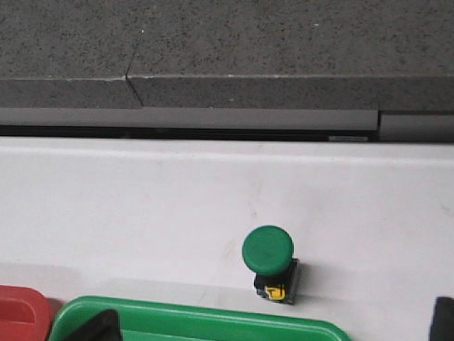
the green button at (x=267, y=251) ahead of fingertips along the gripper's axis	20.0cm
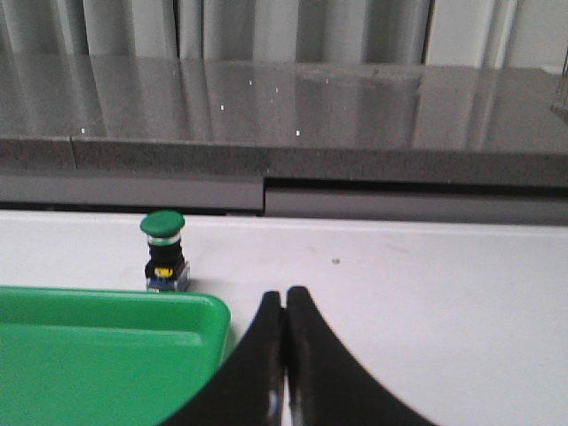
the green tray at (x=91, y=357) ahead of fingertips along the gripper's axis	18.1cm
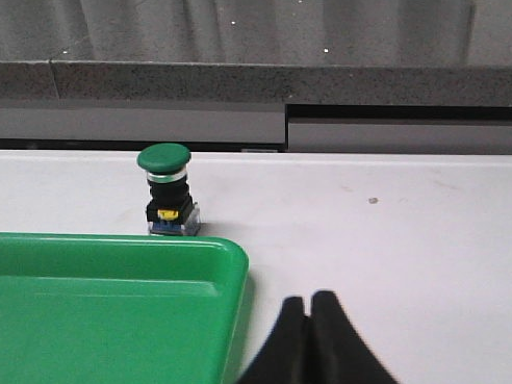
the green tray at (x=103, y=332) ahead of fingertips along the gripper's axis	17.9cm
